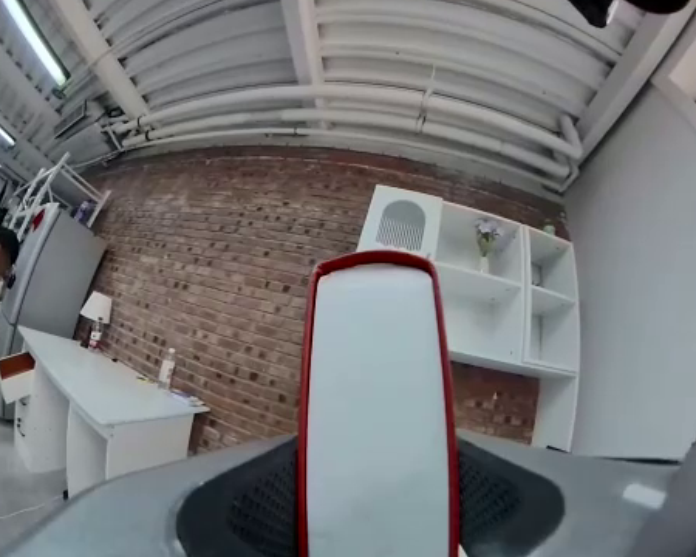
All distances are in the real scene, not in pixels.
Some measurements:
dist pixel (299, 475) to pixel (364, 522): 2.7 centimetres
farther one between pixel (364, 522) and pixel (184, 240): Pixel (184, 240)
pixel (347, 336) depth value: 7.9 centimetres
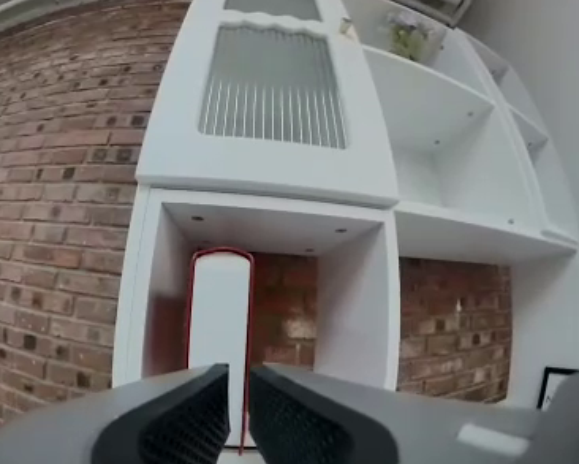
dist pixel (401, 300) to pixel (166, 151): 62.5 centimetres
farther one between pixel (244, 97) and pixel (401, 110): Pixel (401, 110)
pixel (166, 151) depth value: 22.9 centimetres
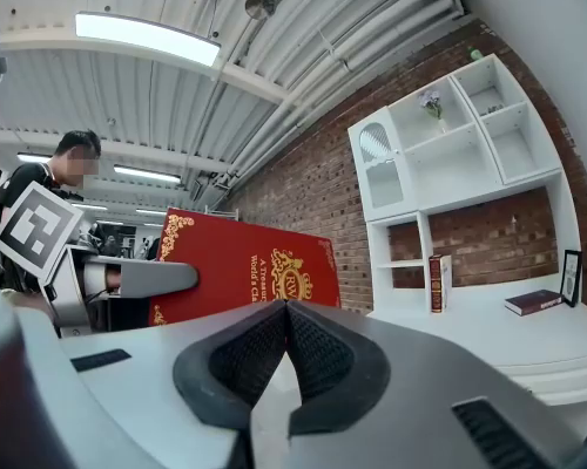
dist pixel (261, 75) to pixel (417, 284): 236.5 centimetres
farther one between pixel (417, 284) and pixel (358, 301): Pixel (358, 301)
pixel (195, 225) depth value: 19.0 centimetres
